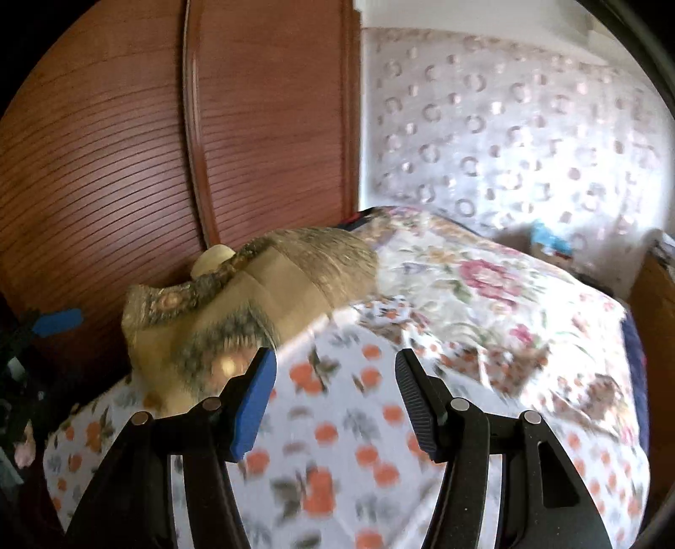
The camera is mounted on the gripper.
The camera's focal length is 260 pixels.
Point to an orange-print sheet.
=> [337, 444]
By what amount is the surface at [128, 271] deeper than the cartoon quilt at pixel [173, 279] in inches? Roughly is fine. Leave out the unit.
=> No cartoon quilt in this image.
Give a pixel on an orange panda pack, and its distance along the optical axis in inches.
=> Not in view.
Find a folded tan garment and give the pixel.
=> [253, 304]
